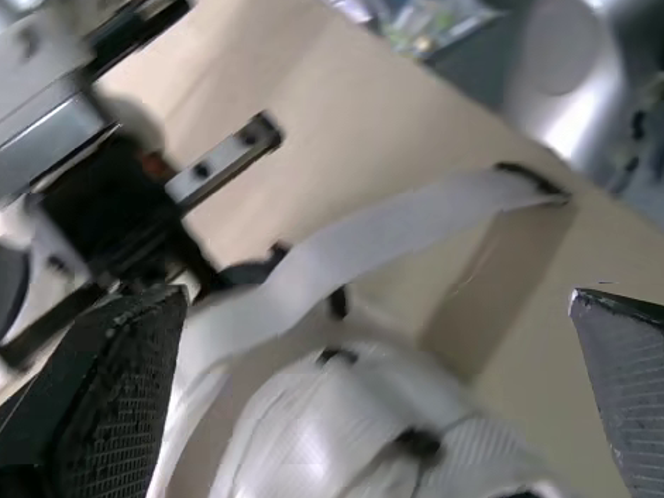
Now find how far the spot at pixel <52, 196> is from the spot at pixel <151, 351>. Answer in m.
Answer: 0.083 metres
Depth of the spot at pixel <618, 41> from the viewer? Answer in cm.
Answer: 31.6 centimetres
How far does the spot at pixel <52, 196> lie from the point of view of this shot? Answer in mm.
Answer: 145 millimetres
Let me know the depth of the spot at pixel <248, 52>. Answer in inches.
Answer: 11.8 inches
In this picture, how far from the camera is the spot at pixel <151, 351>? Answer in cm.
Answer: 8.3 centimetres
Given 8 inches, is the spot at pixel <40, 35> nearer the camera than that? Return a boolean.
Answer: true
